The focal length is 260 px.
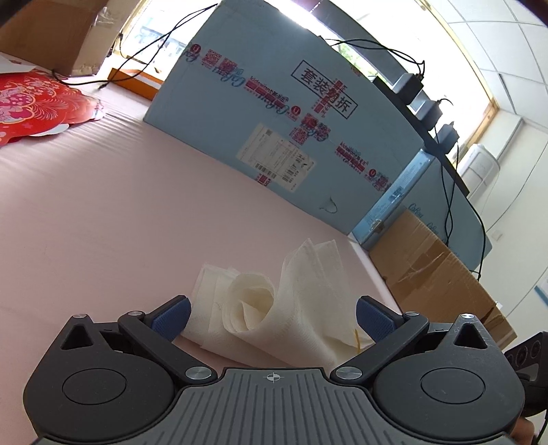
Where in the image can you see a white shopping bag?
[274, 308]

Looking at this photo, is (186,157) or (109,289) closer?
(109,289)

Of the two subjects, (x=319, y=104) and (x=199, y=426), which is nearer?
(x=199, y=426)

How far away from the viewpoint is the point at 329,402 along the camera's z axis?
0.048 m

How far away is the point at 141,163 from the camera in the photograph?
25.4cm

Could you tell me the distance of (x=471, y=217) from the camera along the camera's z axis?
0.560 meters

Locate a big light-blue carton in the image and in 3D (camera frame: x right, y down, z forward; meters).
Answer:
[274, 113], at (-0.001, -0.204, 0.389)

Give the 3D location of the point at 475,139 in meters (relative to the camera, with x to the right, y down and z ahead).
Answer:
(2.210, -1.074, 2.026)

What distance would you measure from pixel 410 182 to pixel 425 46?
10.023 ft

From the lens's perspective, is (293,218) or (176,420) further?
(293,218)

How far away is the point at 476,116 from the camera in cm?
206.5

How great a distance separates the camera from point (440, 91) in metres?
2.702

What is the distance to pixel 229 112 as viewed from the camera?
37.5cm

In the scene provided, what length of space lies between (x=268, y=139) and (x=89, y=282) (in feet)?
1.197

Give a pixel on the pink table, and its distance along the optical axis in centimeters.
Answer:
(102, 223), 15.7 centimeters

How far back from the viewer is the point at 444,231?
0.570m

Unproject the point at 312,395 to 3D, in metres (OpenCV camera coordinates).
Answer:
(0.009, 0.037, 0.051)

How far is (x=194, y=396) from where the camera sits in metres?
0.050

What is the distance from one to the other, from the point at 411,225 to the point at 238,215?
36.6cm

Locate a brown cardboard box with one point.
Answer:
[438, 274]

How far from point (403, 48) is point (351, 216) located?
138.19 inches
